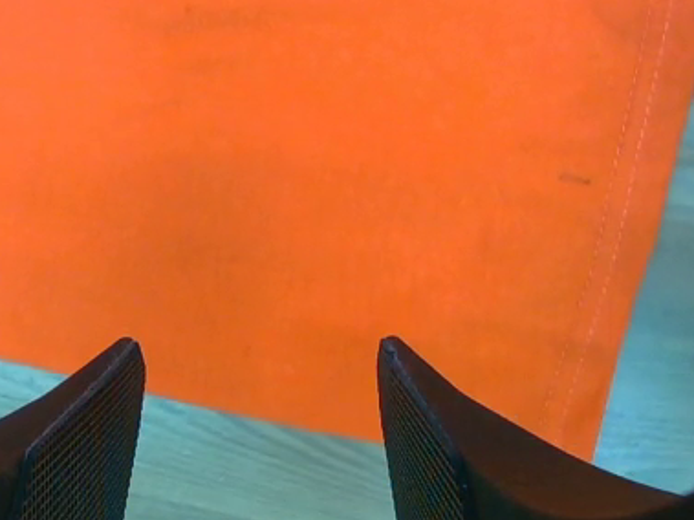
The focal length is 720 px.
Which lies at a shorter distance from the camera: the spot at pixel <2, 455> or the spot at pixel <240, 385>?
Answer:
The spot at pixel <2, 455>
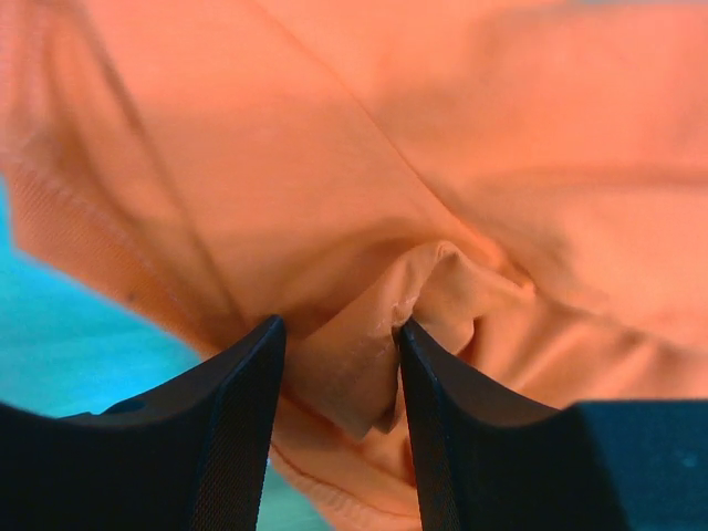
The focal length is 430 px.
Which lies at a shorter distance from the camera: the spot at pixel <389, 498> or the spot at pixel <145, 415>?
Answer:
The spot at pixel <145, 415>
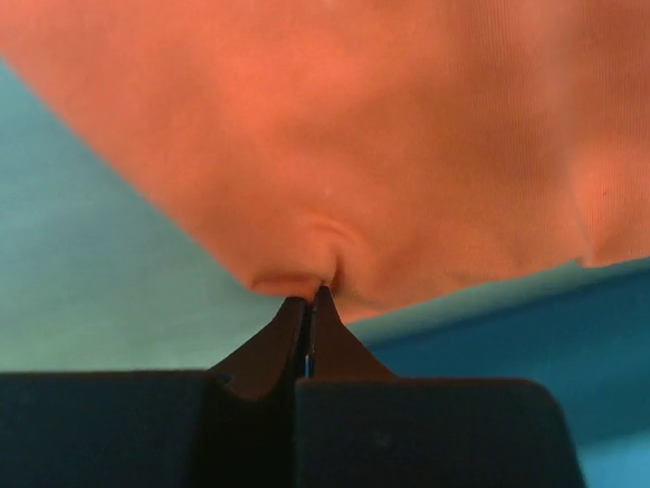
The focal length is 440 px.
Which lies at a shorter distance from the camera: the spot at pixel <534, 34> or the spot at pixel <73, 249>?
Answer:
The spot at pixel <534, 34>
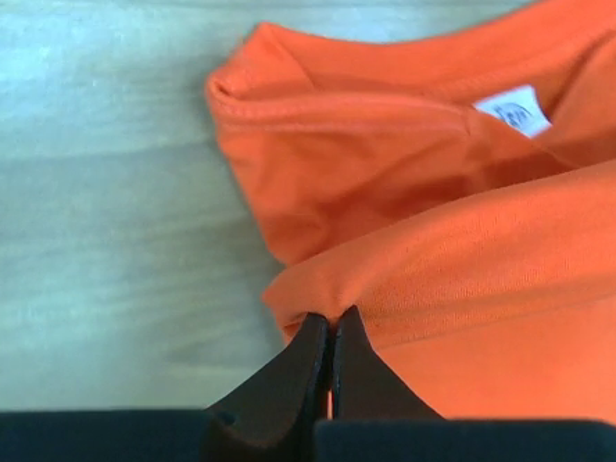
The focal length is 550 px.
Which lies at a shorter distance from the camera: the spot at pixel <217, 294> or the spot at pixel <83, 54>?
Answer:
The spot at pixel <83, 54>
